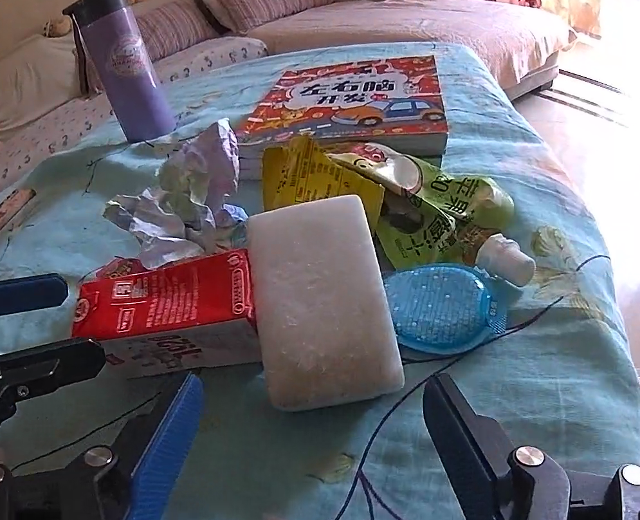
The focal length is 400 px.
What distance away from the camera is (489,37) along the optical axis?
1085mm

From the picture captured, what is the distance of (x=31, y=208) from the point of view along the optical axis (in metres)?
0.39

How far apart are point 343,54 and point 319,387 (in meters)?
0.51

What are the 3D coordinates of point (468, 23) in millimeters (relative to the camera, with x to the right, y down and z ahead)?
(514, -817, 1122)

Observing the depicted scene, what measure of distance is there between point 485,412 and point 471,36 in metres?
1.28

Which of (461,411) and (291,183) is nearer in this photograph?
(461,411)

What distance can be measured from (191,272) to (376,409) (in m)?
0.09

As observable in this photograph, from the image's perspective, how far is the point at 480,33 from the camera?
3.549 ft

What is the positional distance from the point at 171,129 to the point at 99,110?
3.919 feet

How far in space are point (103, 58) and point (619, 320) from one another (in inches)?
19.22

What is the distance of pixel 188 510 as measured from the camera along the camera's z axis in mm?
127

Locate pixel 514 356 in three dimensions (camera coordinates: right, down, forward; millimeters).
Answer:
(80, 39, 145)

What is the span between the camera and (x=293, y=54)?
1.840 feet

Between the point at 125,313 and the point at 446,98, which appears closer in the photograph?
the point at 125,313

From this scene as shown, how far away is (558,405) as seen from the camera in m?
0.12

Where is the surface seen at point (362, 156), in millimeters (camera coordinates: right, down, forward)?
(24, -59, 221)

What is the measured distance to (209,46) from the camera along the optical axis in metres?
1.55

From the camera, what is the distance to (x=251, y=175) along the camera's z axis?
0.29 m

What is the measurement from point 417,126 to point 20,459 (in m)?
0.32

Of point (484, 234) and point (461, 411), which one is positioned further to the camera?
point (484, 234)

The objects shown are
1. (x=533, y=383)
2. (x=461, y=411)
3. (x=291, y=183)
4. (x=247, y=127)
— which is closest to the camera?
(x=461, y=411)

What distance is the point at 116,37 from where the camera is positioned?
332mm

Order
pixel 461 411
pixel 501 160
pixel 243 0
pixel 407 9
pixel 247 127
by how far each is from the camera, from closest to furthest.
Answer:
pixel 461 411 → pixel 501 160 → pixel 247 127 → pixel 407 9 → pixel 243 0
